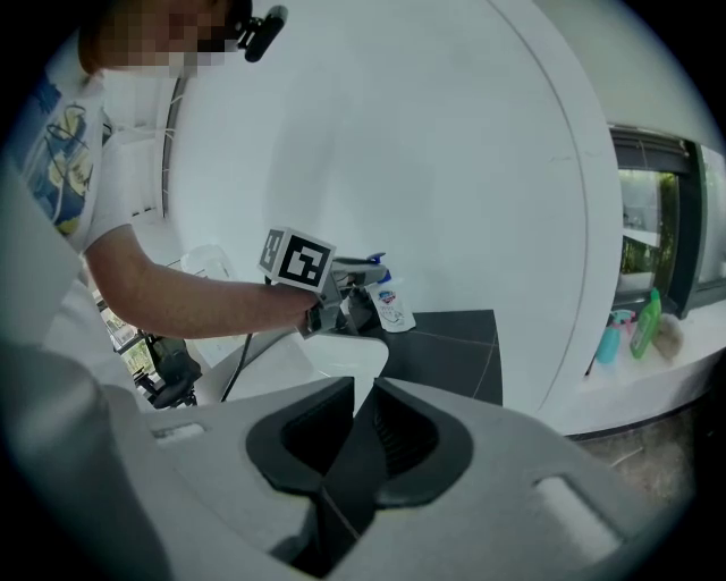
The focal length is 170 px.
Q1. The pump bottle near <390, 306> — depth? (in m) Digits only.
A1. 0.34

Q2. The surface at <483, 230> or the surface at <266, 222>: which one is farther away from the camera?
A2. surface at <266, 222>

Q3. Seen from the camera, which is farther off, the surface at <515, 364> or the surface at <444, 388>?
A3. surface at <515, 364>

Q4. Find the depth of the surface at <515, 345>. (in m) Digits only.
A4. 0.32

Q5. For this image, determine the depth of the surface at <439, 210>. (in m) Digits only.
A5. 0.30

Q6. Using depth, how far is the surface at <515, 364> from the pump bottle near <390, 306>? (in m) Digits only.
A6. 0.36

